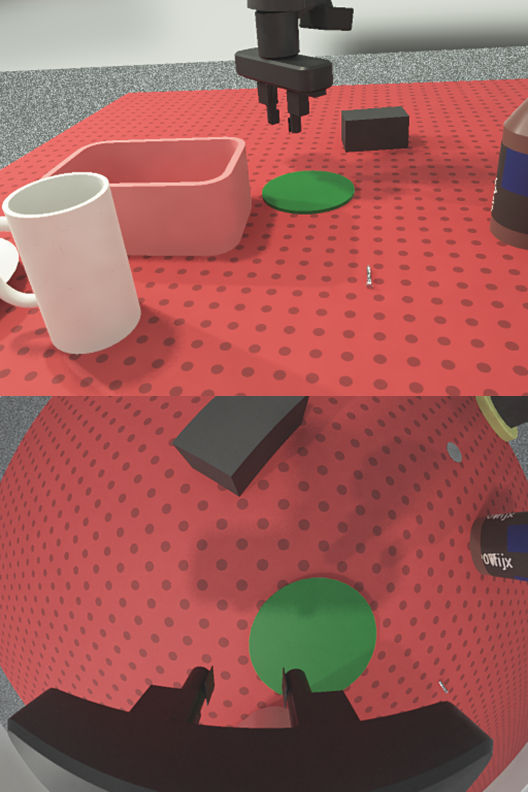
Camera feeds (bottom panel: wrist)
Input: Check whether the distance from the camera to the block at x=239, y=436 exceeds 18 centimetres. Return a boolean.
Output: false
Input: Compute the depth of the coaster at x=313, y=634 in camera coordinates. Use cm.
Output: About 16.2 centimetres.
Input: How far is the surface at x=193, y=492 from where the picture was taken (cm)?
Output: Roughly 14.9 centimetres.
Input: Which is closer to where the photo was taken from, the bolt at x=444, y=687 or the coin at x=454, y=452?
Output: The coin is closer.
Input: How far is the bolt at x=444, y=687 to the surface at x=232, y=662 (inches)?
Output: Just about 9.0 inches.
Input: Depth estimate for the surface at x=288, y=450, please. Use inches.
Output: About 5.7 inches.
